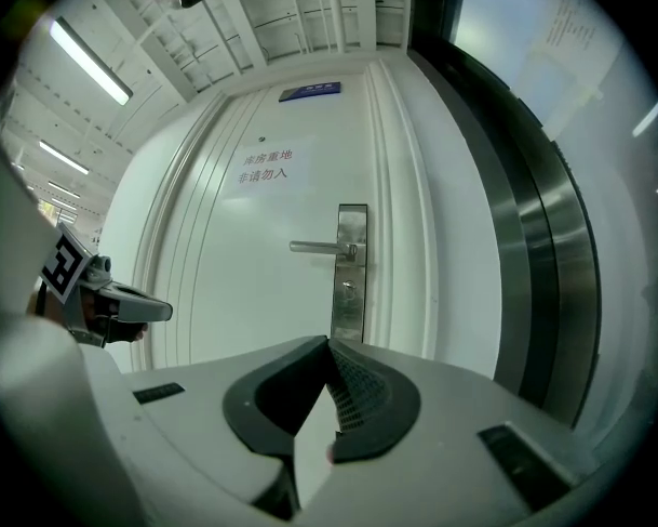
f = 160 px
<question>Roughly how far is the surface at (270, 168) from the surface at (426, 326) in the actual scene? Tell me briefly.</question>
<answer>About 59.1 centimeters.</answer>
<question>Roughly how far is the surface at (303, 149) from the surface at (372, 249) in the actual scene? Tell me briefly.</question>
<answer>About 39.0 centimeters.</answer>
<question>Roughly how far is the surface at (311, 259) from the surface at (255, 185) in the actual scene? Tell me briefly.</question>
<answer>About 30.8 centimeters.</answer>
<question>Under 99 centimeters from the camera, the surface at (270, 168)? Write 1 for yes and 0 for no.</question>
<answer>1</answer>
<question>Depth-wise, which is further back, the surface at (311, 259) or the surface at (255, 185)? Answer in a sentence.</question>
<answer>The surface at (255, 185) is farther.</answer>
